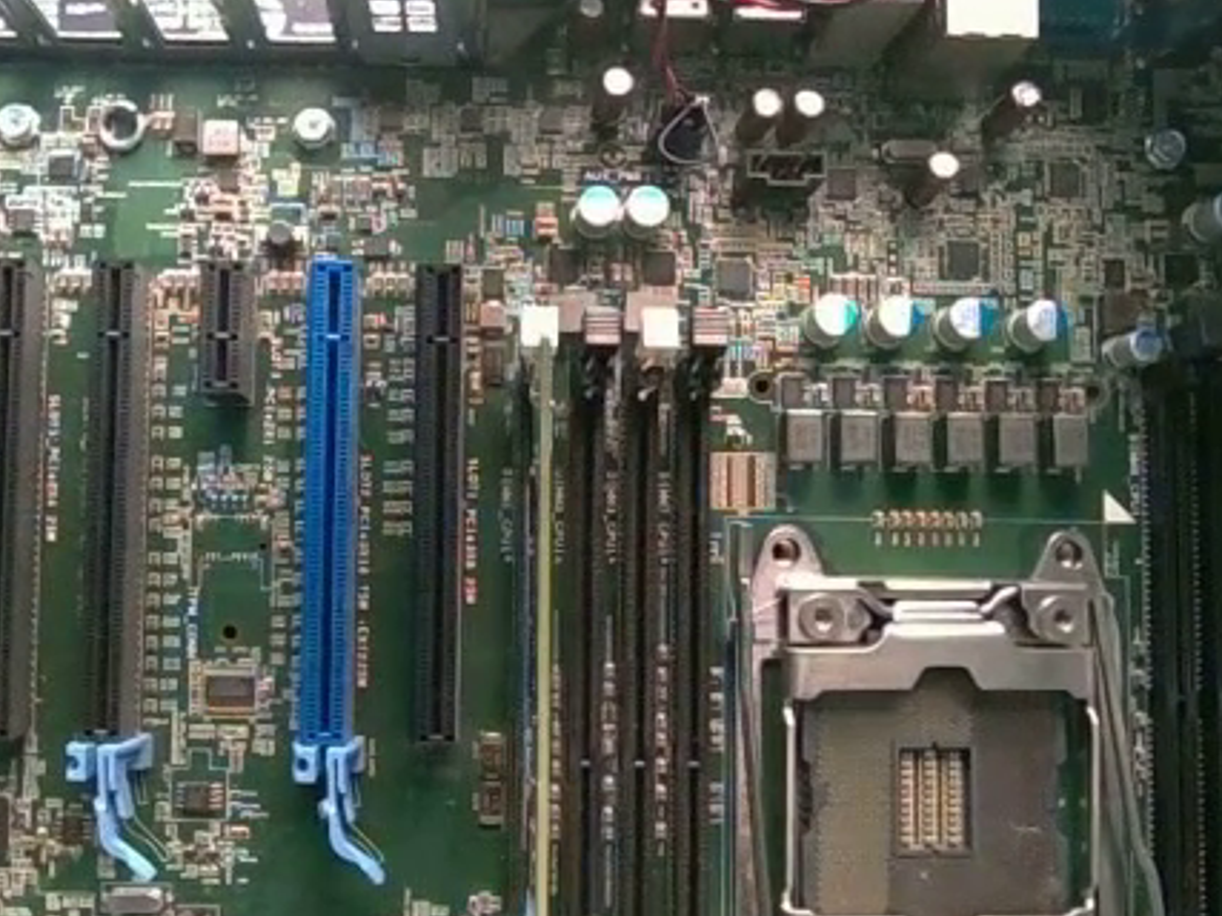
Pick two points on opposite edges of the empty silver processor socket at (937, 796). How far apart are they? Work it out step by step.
Actual size ≈ 7.0 cm
Edge pixels: (736, 793), (1105, 800)
Size in pixels = √((1105 − 736)² + (800 − 793)²) = 369 px
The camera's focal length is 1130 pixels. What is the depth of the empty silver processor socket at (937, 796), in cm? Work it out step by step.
Depth = focal length × actual size ÷ size in pixels = 1130 × 7.0 ÷ 369 = 21.4 cm
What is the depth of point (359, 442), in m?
0.220
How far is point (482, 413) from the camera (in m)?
0.221
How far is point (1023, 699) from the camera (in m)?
0.216
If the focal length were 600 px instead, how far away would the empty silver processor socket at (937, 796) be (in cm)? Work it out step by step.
Depth = focal length × actual size ÷ size in pixels = 600 × 7.0 ÷ 369 = 11.4 cm
